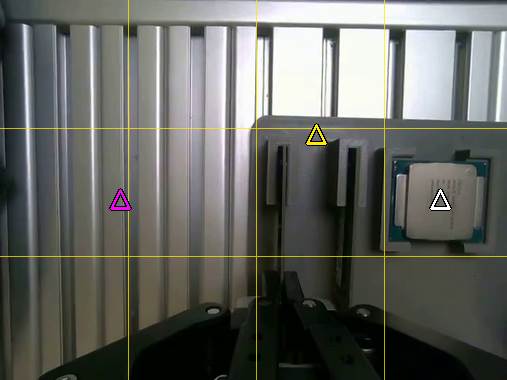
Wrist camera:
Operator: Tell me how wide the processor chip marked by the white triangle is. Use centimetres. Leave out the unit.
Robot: 3.9
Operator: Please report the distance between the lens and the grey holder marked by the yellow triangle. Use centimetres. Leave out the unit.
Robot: 18.3
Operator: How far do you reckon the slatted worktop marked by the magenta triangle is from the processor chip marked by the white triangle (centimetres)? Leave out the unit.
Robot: 18.5
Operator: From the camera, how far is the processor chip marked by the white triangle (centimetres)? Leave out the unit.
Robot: 16.9
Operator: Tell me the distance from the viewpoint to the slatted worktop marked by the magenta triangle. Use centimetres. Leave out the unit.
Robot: 19.1
